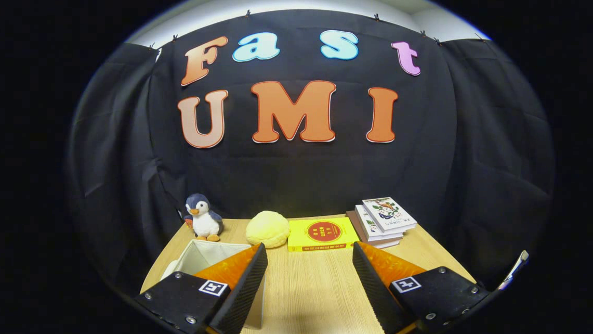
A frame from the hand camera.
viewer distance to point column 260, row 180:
83.2 cm
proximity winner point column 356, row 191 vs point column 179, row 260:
point column 179, row 260
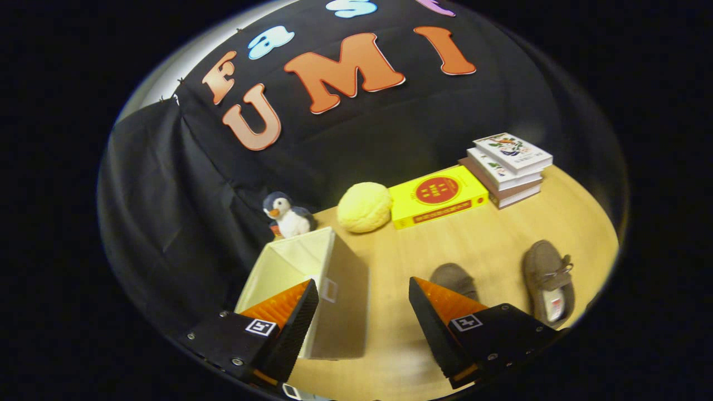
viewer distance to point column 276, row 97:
54.7 cm
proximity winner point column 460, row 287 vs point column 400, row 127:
point column 460, row 287
